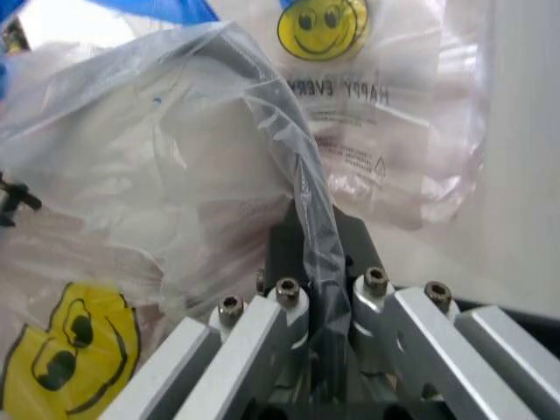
Q1. Ranking the spot at pixel <461, 346> and the spot at pixel <518, 184> by distance from the camera, which comes out farther?
A1. The spot at pixel <518, 184>

Q2. Is it more than 25 inches from the camera to the spot at pixel <488, 276>? Return a boolean.
A2. False

Q3. Could you check if the spot at pixel <227, 311> is closer to the camera than 7 inches? Return a boolean.
A3. True

Q4. What depth does the camera see the spot at pixel <332, 78> at?
A4. 14.1 inches

Q5. Camera distance of the spot at pixel <324, 144>?
A5. 15.4 inches

Q6. Give the depth of the spot at pixel <226, 91> relative to the camera.
A6. 5.1 inches

